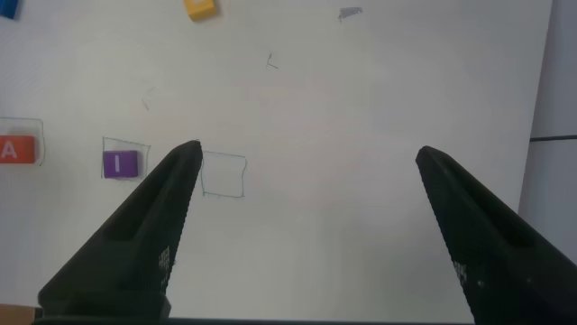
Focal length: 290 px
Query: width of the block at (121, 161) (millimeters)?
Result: Somewhere near 34 mm.
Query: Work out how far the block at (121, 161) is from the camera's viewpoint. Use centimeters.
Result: Looks like 31.1 cm.
